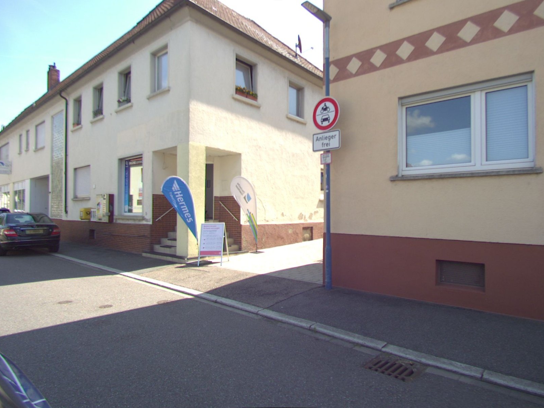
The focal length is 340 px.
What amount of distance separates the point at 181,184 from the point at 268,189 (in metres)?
3.89

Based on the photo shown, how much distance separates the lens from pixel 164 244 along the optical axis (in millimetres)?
10904

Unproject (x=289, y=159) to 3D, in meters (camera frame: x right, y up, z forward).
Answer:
(0.68, 1.66, 13.00)

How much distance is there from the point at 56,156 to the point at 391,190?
17728mm

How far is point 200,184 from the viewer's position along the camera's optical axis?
974 centimetres

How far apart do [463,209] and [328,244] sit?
320 inches

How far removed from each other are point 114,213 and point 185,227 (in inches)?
183

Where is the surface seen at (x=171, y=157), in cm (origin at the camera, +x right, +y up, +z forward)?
(-334, 151, 1138)

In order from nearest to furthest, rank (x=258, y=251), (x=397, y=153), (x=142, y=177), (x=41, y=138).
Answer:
(x=397, y=153) < (x=258, y=251) < (x=142, y=177) < (x=41, y=138)

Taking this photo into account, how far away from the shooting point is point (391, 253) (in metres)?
5.53

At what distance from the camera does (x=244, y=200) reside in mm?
10747

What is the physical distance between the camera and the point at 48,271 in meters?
8.82

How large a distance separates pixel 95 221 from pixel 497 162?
13.0 m

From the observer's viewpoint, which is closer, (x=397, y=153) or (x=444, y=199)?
(x=444, y=199)

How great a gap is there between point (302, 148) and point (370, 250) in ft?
27.8

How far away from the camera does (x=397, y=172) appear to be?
5.49m

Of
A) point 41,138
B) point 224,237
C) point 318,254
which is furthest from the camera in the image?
point 41,138

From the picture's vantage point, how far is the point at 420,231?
5252mm

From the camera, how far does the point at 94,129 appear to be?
14009 millimetres

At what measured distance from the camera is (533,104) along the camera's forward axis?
442cm

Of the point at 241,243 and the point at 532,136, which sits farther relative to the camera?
the point at 241,243

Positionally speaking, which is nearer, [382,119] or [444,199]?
[444,199]

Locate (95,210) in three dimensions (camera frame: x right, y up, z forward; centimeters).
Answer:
(-674, -24, 1316)
